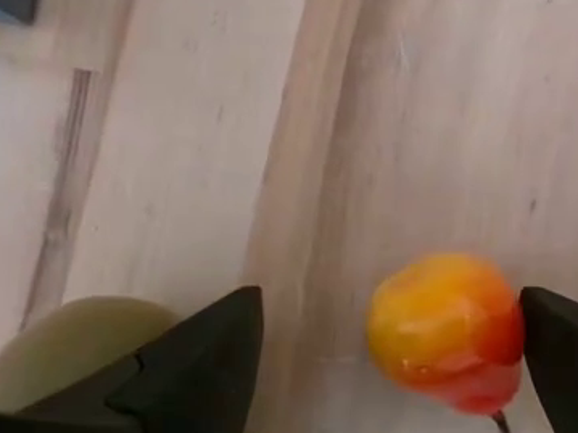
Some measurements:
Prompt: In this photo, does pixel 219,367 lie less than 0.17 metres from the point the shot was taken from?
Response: yes

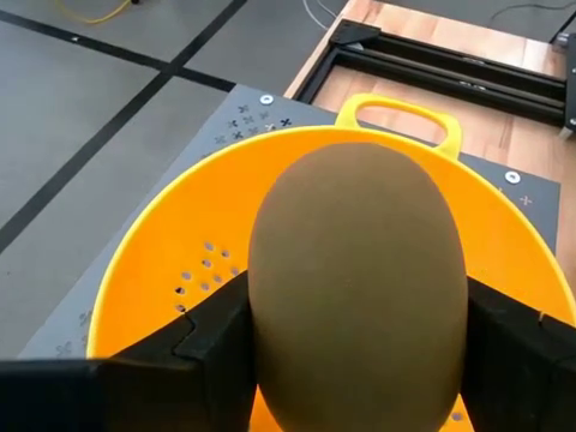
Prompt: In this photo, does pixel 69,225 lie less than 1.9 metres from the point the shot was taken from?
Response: yes

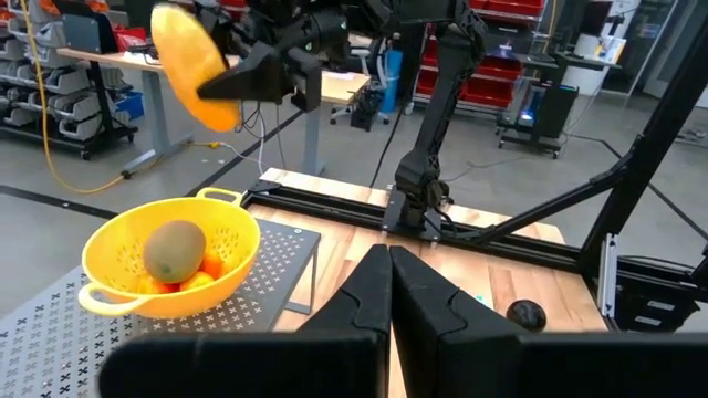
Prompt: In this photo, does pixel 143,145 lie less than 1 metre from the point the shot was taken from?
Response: no

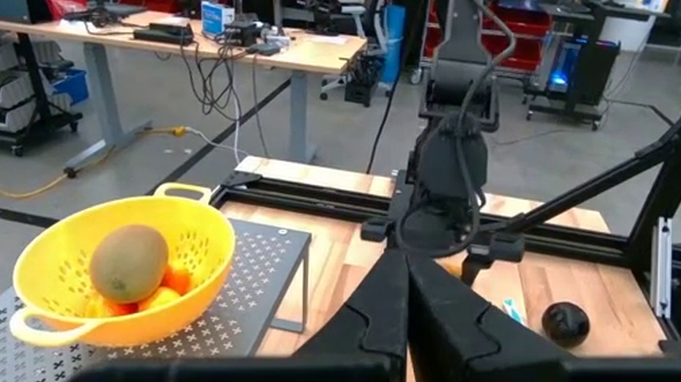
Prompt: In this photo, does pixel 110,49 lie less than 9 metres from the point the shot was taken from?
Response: yes

